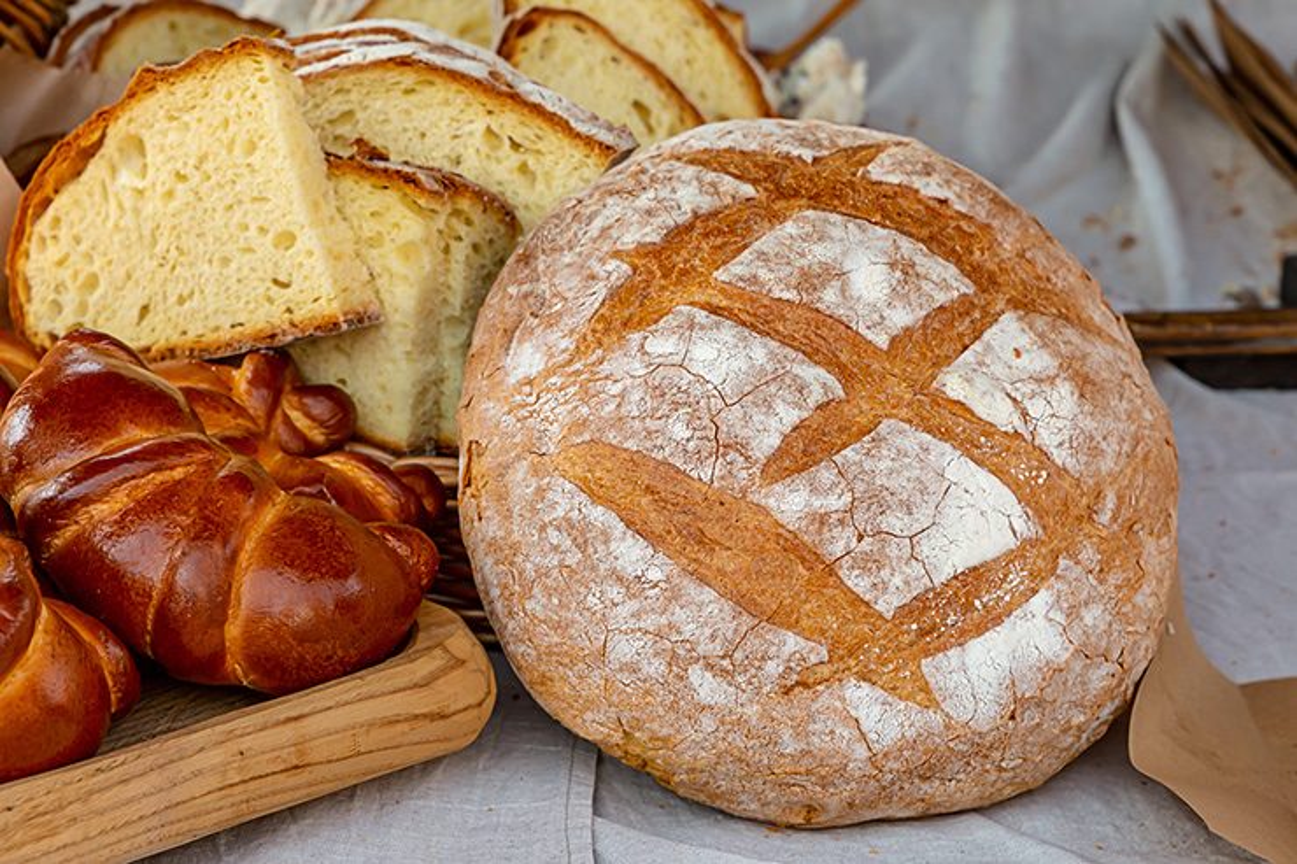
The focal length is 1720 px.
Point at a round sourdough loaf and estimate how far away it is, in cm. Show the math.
Location: (817, 479)
Opposite edges: (517, 253), (1117, 710)
Apparent size = sqrt((1117 - 517)^2 + (710 - 253)^2) = 754 px
True size: about 26.3 cm
Depth = focal length * true size / apparent size = 1720 * 26.3 / 754 = 60.0 cm
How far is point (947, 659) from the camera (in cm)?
58.4
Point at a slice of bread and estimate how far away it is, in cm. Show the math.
Location: (190, 218)
Opposite edges: (7, 263), (330, 186)
Apparent size = sqrt((330 - 7)^2 + (263 - 186)^2) = 332 px
True size: about 13.2 cm
Depth = focal length * true size / apparent size = 1720 * 13.2 / 332 = 68.4 cm
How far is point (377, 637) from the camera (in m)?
0.59
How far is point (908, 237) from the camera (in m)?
0.63
